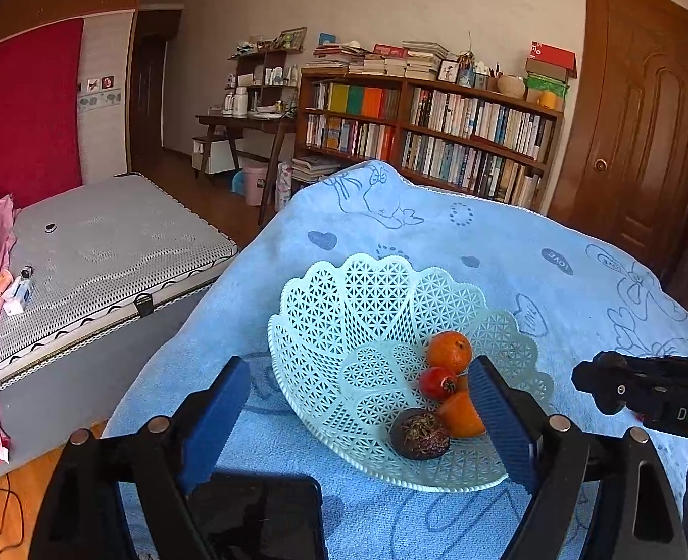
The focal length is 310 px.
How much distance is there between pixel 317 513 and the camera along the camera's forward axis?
139 millimetres

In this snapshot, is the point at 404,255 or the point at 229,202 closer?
the point at 404,255

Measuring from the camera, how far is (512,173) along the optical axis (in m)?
1.27

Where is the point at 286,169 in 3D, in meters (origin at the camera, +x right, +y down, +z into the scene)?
(-0.410, -0.778, 2.085)

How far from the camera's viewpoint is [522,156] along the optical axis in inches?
45.87

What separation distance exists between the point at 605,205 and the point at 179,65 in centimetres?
533.4

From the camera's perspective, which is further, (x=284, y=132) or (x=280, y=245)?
(x=284, y=132)

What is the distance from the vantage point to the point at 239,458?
0.16 meters

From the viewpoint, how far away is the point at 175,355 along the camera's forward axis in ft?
0.60

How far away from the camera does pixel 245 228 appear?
2.13m

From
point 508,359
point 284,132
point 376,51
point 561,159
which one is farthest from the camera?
point 284,132

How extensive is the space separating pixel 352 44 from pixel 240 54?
4.694 ft

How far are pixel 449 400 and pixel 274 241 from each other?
23.3 centimetres

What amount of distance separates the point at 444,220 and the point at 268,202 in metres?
2.04

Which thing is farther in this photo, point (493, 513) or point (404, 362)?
point (404, 362)

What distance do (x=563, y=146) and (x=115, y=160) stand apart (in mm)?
3866

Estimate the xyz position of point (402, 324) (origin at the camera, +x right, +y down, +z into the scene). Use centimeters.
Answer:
(5.5, 4.1, 28.8)

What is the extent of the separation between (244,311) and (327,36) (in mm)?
2199

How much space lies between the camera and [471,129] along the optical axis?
52.27 inches

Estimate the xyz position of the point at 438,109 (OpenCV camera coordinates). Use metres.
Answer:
(0.484, -0.891, 1.394)

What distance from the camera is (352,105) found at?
1.75 m

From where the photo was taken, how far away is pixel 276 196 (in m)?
2.23

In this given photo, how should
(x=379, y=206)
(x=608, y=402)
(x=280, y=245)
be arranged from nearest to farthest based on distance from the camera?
(x=608, y=402) < (x=280, y=245) < (x=379, y=206)
